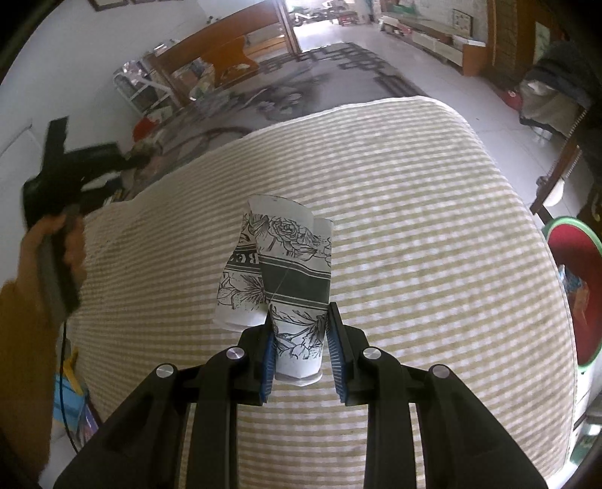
Query: Taking the spot at (484, 334) as the reference, how far behind it is the spot at (134, 208) in depth (cm)?
Result: 21.5
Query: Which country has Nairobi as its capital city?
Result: Kenya
Query: How far from the camera would you say the spot at (456, 85) is (cm)?
Result: 120.0
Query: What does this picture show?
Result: A gripper's two black jaws hold a folded white cloth or paper with grey floral patterns over a checkered surface, while a hand at the left holds another black device in a cluttered room.
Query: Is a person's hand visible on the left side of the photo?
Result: Yes, it is.
Query: What is the depth value of the bed cover at pixel (414, 188) (cm)?
Result: 19.0
Query: What distance is the spot at (195, 167) from the camera at (cm)?
Result: 31.4
